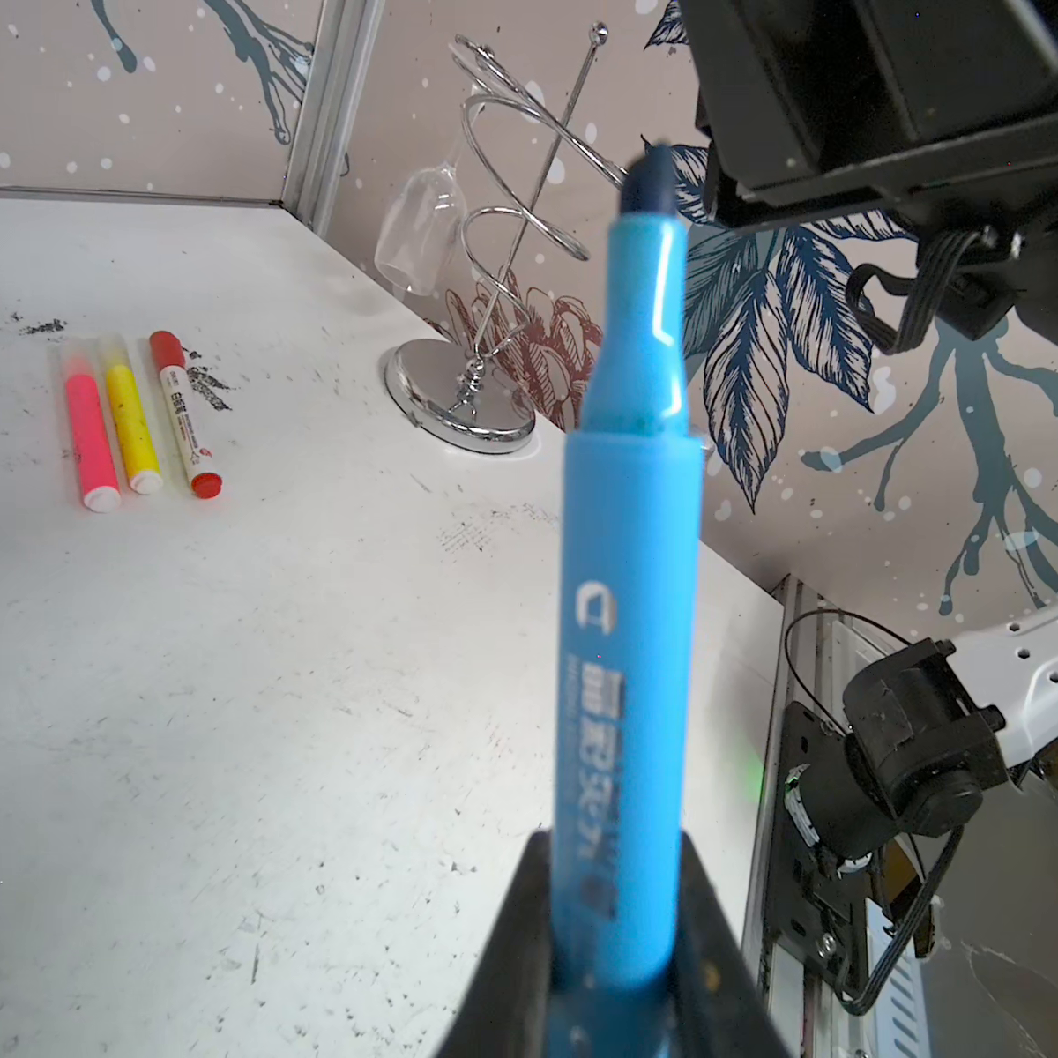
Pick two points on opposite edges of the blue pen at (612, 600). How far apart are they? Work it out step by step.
Real span ≈ 1.3 cm
Opposite edges: (561, 599), (694, 604)
Span in pixels = √((694 − 561)² + (604 − 599)²) = 133 px
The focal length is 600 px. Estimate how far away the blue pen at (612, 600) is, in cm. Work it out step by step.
Depth = focal length × real span ÷ span in pixels = 600 × 1.3 ÷ 133 = 5.9 cm
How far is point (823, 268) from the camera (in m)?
0.57
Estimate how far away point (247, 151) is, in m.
0.65
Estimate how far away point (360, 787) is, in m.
0.29
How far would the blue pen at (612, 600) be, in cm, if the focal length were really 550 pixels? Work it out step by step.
Depth = focal length × real span ÷ span in pixels = 550 × 1.3 ÷ 133 = 5.4 cm
